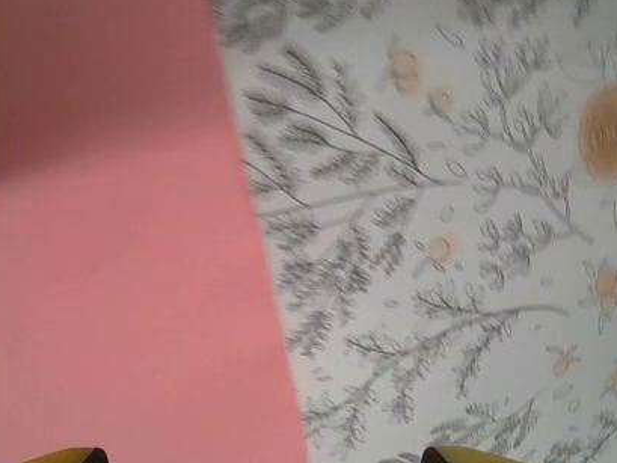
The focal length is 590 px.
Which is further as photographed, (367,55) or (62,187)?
(367,55)

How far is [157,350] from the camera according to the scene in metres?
0.185

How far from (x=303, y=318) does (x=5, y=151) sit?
0.111m

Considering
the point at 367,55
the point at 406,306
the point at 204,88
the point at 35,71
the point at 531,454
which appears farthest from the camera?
the point at 531,454

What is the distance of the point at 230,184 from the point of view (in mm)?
189

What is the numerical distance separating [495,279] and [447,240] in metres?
0.031

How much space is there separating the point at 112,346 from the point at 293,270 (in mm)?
65

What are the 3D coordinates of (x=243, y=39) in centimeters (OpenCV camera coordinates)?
(-2.1, -6.0, 18.5)

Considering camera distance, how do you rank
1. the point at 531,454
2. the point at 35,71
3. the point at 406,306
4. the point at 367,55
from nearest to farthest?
the point at 35,71 → the point at 367,55 → the point at 406,306 → the point at 531,454

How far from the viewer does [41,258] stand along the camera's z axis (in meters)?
0.166

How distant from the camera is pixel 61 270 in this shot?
169 mm

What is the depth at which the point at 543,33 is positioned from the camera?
0.779 feet

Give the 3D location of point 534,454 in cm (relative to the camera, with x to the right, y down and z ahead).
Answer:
(10.1, 10.1, 26.9)

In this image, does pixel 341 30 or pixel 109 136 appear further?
pixel 341 30

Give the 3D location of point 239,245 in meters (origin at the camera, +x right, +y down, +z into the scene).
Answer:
(-0.023, 0.005, 0.193)

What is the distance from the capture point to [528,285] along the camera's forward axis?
0.252 metres

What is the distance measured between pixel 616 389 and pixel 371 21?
0.208 meters

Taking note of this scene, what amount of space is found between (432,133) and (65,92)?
127 millimetres

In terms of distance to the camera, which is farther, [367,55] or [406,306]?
[406,306]

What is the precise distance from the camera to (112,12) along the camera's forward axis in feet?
0.547

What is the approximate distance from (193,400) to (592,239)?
0.184 m

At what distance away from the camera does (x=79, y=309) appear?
17.3 cm

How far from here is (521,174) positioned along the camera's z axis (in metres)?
0.242
